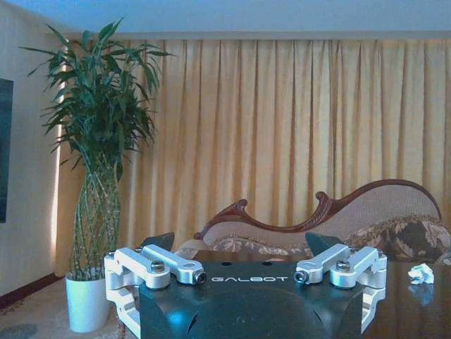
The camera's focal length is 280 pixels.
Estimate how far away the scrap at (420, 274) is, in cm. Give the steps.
True span ~ 4.3 cm
Endpoints: (420, 264), (421, 283)
Apparent span = sqrt((421 - 420)**2 + (283 - 264)**2) = 19 px
Depth = focal length * true span / apparent span = 280 * 4.3 / 19 = 63.4 cm
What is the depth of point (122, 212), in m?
2.508
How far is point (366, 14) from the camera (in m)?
2.020
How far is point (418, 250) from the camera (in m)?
1.590
